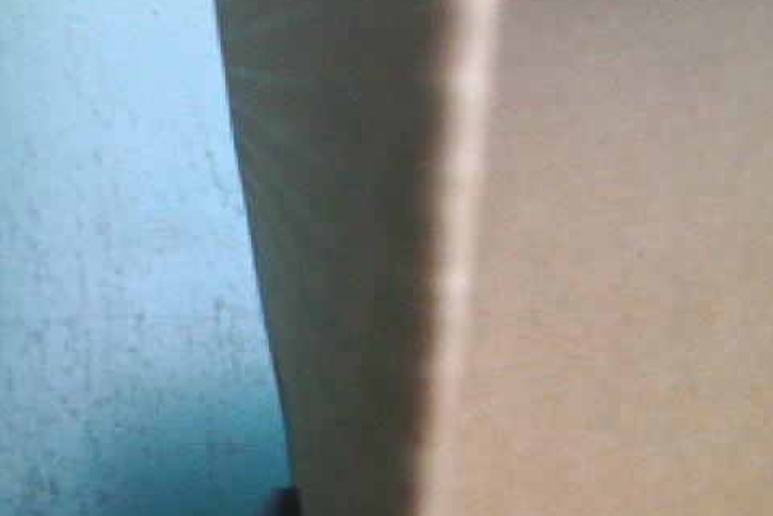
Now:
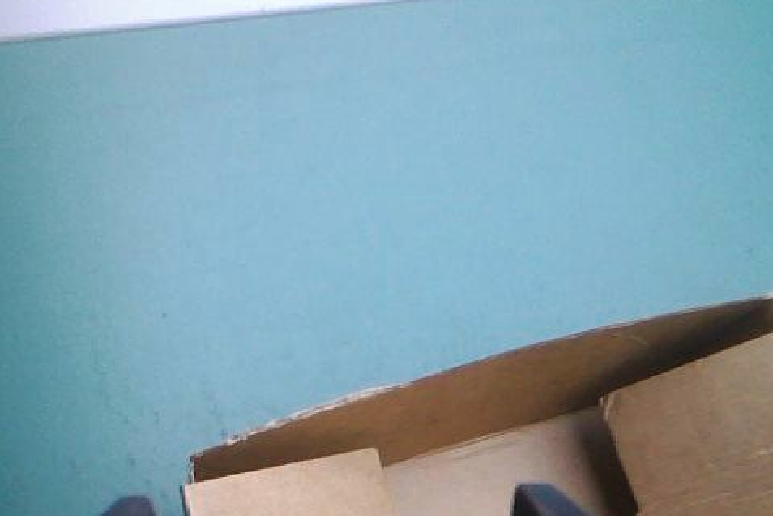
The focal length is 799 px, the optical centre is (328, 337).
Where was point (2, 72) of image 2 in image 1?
out of view
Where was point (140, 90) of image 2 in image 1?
out of view
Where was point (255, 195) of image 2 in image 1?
out of view
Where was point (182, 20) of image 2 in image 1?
out of view
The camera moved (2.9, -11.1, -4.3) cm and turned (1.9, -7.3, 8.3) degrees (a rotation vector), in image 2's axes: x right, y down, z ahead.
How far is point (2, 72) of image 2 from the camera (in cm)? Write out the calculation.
Match in image 1: out of view, so can't triangulate
Estimated depth ≈ 44.6 cm
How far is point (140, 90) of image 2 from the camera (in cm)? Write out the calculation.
Match in image 1: out of view, so can't triangulate
Estimated depth ≈ 45.6 cm
